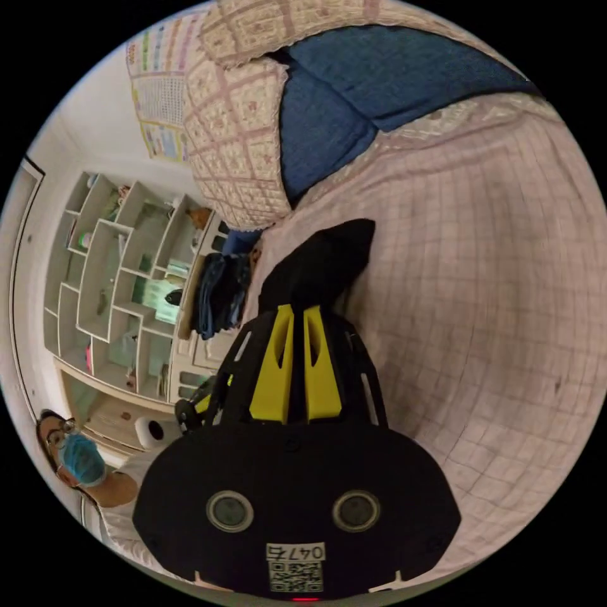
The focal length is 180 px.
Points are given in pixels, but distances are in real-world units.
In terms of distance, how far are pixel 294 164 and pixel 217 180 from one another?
59.9 centimetres

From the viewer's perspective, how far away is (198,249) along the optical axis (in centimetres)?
170.9

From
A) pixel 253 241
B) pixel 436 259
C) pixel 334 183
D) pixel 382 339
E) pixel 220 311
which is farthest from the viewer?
pixel 253 241

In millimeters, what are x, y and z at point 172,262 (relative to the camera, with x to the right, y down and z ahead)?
(-1825, -616, 1981)

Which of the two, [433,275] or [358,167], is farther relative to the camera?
[358,167]

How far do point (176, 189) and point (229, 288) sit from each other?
161.1 cm

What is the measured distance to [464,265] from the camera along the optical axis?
13.7 cm

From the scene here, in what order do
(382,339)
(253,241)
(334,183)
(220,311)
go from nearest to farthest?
(382,339), (334,183), (220,311), (253,241)

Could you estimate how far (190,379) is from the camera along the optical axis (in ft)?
5.997

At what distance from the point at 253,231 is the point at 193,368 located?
175.9 centimetres

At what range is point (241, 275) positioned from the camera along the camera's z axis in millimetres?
1083

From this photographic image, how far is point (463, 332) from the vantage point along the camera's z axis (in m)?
0.130

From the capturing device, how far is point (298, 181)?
0.546 meters

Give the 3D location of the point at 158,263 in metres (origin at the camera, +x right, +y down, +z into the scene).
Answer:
(-1.661, -0.492, 1.548)

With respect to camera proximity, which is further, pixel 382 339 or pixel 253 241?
pixel 253 241

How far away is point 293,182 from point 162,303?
241.5 cm

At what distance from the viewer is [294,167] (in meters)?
0.481

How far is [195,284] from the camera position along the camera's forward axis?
95.1 cm

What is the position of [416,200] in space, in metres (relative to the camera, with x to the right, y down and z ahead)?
(0.158, -0.153, 0.200)

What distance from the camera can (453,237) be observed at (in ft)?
0.493

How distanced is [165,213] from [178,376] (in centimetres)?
229.2

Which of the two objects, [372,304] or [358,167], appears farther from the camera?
[358,167]

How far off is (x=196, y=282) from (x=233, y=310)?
0.292 metres
